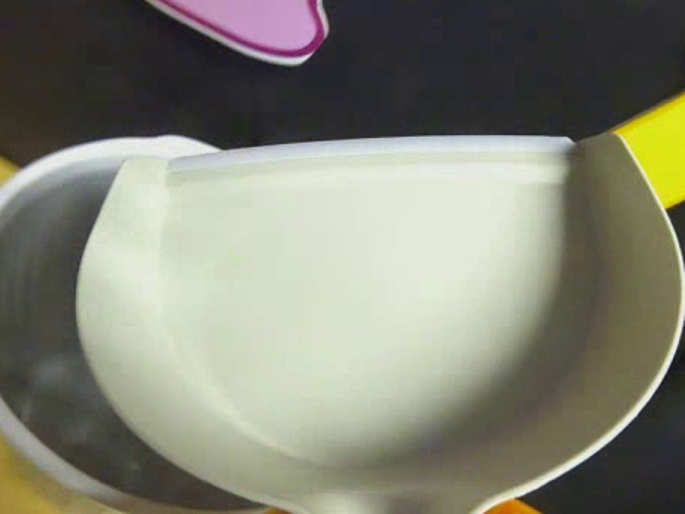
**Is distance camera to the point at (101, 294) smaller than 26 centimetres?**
yes

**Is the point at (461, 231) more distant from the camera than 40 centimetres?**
no

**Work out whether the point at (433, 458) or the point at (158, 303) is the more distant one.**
the point at (158, 303)

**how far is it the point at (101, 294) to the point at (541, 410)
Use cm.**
15.3 centimetres

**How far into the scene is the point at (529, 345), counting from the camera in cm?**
15.1 centimetres

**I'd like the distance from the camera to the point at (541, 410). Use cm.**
13.8 centimetres

